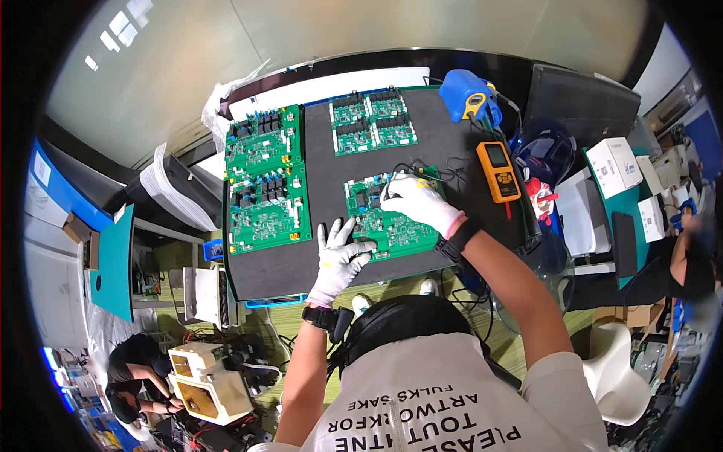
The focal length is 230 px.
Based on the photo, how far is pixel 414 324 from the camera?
0.369m

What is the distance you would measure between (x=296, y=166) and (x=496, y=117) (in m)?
0.568

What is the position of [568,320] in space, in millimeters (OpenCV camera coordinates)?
(1174, 560, 979)

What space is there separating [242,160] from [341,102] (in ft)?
0.924

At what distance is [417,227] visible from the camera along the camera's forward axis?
454mm

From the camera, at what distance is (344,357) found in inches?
15.37

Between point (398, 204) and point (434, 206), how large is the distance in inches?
2.62

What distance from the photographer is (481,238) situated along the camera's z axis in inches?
12.13

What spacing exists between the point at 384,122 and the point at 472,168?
0.229m

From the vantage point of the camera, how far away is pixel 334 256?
389 mm

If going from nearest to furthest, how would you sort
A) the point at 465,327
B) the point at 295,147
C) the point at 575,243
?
the point at 465,327
the point at 295,147
the point at 575,243

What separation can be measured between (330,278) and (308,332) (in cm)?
10.1

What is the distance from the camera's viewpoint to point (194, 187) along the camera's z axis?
1029 millimetres

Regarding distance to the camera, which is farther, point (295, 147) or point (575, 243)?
point (575, 243)

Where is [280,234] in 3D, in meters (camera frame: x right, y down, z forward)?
(-0.203, 0.011, 0.451)

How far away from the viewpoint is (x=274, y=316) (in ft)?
4.141

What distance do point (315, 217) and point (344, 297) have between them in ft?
2.956

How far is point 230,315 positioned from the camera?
0.918m

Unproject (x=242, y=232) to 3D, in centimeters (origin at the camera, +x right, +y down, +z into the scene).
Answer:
(-30.4, 0.6, 45.4)

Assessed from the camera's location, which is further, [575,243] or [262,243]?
[575,243]

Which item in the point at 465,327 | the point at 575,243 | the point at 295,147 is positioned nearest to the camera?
the point at 465,327

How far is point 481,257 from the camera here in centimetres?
30.4

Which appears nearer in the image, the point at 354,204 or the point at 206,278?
the point at 354,204
